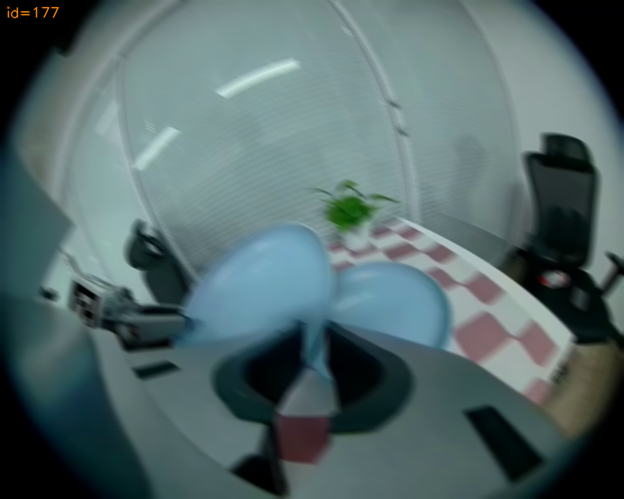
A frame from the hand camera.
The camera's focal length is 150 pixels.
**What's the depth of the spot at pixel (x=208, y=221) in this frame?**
Seen from the camera, the spot at pixel (x=208, y=221) lies at a depth of 54.3 centimeters.

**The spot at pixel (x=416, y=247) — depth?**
The spot at pixel (x=416, y=247) sits 35.7 centimeters from the camera.

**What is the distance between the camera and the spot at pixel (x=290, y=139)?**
The image puts the spot at pixel (x=290, y=139) at a depth of 43.8 centimeters.

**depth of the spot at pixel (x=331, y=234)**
Seen from the camera, the spot at pixel (x=331, y=234) lies at a depth of 59.5 centimeters.

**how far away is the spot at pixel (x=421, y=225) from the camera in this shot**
Looking through the camera, the spot at pixel (x=421, y=225) is about 57.4 centimeters away.

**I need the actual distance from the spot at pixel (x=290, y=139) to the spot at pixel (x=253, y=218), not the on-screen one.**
The vector from the spot at pixel (x=290, y=139) to the spot at pixel (x=253, y=218) has a length of 32.4 centimeters.

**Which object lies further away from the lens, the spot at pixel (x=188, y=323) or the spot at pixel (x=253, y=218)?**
Of the spot at pixel (x=188, y=323) and the spot at pixel (x=253, y=218), the one farther from the camera is the spot at pixel (x=253, y=218).

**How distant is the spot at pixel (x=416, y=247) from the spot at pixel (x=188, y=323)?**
The vector from the spot at pixel (x=188, y=323) to the spot at pixel (x=416, y=247) has a length of 51.4 centimeters.

